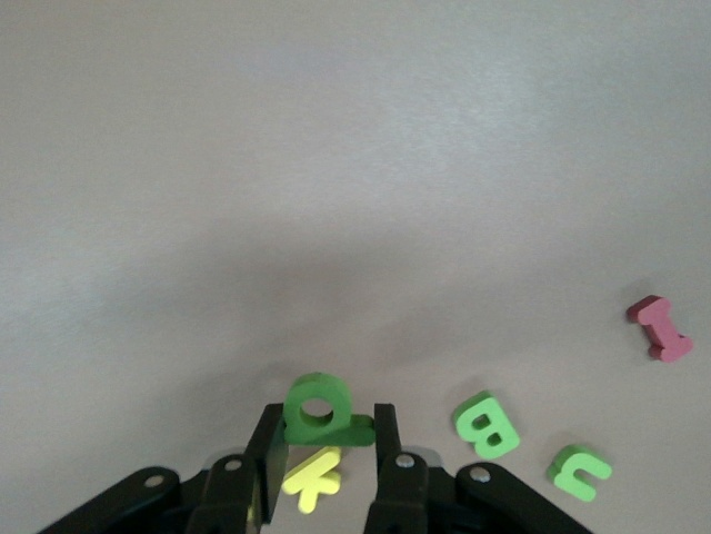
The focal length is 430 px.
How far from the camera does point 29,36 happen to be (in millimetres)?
189

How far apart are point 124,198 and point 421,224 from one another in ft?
0.460

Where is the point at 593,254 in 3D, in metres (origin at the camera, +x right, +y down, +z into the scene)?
(0.114, -0.007, 0.207)

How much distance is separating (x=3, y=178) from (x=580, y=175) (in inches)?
10.63

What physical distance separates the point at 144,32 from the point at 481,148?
6.29 inches

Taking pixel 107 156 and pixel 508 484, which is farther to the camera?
pixel 107 156

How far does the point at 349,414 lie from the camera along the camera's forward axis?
154 millimetres

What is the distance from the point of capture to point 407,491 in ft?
0.332

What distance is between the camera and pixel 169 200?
0.201 metres

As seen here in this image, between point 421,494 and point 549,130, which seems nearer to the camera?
point 421,494

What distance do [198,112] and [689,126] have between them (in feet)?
0.742

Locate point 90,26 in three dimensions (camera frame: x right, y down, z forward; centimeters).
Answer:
(-11.8, -10.7, 18.8)

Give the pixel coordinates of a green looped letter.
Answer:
(323, 412)

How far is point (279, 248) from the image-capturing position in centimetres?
20.6

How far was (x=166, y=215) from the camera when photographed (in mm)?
202

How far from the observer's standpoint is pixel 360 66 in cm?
19.2

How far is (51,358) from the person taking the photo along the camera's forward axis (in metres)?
0.213
